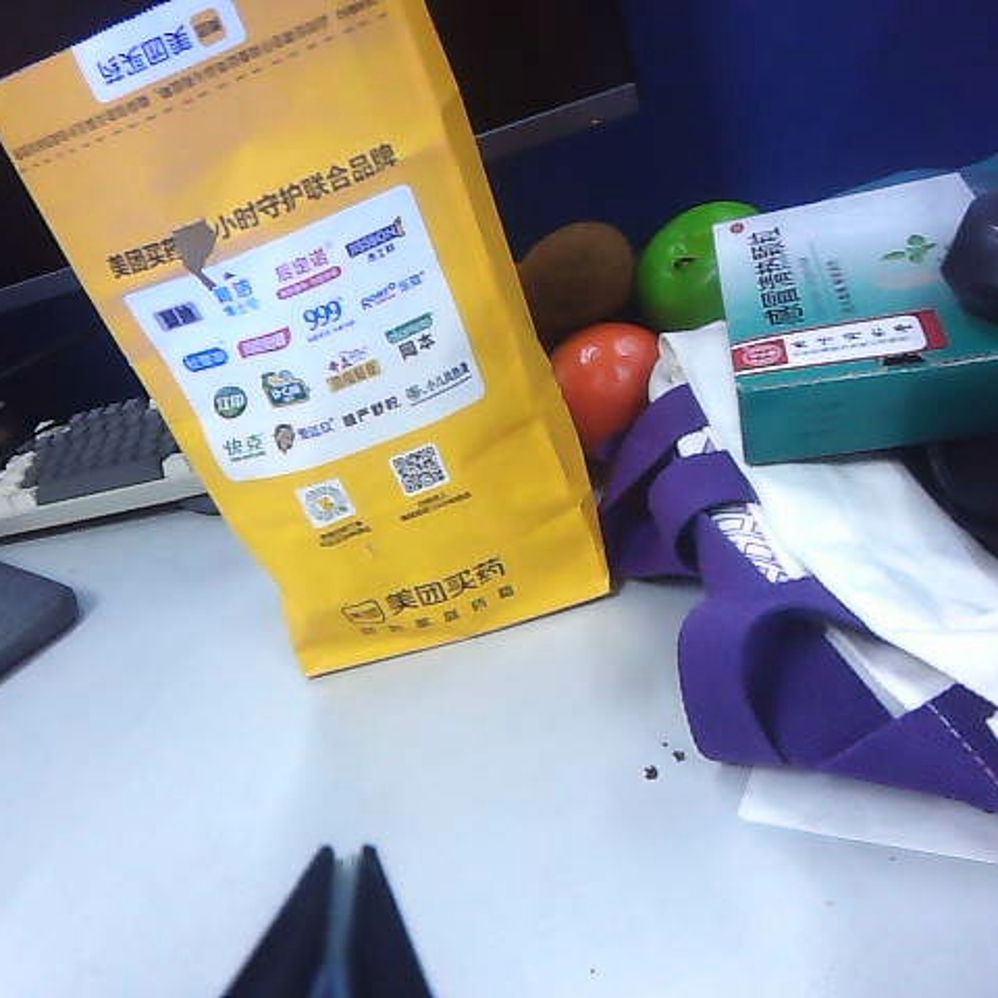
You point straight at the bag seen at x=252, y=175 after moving 5.9 centimetres left and 0.5 centimetres up.
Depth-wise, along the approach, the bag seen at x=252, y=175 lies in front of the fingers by 27.1 centimetres.
